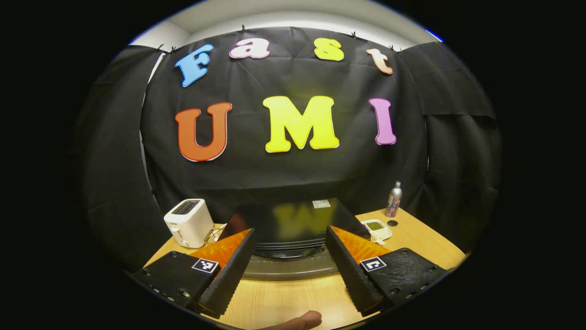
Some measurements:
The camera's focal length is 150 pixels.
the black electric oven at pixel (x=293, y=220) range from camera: 13.0 inches
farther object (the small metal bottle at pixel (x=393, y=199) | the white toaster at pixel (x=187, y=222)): the small metal bottle
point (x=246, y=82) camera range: 22.6 inches
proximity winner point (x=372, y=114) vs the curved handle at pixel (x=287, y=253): the curved handle at pixel (x=287, y=253)
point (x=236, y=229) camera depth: 11.1 inches
